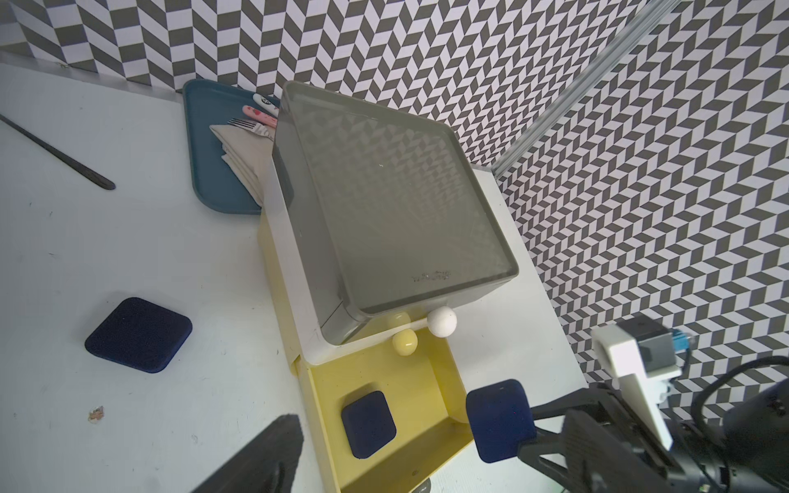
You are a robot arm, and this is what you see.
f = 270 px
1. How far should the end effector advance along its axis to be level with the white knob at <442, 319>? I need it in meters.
Approx. 0.152 m
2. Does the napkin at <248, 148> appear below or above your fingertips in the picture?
Above
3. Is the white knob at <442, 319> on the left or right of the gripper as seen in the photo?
Right
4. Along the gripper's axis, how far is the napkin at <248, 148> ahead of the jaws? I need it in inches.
Approx. 14.1 in
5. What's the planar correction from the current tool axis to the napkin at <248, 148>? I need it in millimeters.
Left 243 mm, up 49 mm
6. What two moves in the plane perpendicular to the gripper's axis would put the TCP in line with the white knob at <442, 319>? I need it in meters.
Right 0.023 m, down 0.076 m
